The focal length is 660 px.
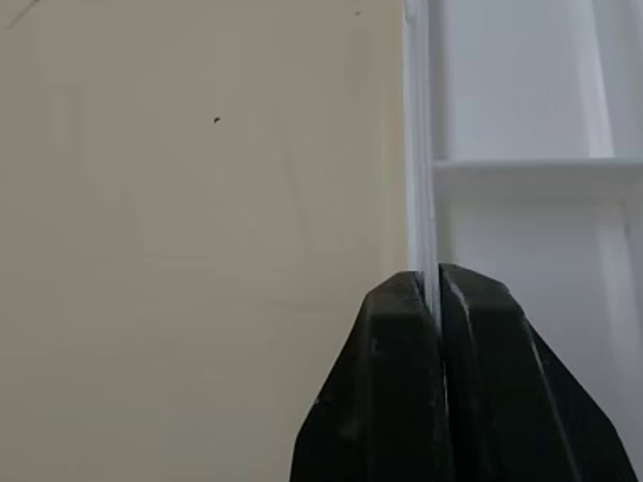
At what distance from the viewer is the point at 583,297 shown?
4.19 inches

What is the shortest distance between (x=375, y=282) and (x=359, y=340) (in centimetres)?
4.8

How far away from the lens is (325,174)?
0.129 m

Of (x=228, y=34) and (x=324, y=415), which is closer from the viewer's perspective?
(x=324, y=415)

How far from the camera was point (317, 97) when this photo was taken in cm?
13.4

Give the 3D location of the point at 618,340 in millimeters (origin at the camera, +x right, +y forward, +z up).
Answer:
(48, 104, -16)

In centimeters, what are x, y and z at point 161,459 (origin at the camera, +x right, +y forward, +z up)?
(-2.7, 11.5, -3.7)

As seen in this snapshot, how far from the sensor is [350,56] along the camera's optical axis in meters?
0.136

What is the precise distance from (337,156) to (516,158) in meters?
0.035

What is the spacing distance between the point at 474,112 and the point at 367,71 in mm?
28

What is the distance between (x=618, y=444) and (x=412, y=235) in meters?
0.057

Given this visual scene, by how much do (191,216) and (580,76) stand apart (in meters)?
0.078

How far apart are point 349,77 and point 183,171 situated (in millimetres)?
39

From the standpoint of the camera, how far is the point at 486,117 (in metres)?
0.116

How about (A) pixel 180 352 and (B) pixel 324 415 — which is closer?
(B) pixel 324 415

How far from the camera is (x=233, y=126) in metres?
0.135

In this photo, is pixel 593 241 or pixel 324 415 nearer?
pixel 324 415

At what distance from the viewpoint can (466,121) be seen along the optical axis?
11.6 cm

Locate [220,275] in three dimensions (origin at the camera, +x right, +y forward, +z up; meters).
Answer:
(-0.019, 0.126, -0.006)

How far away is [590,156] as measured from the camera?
0.367 feet

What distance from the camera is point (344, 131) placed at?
131mm
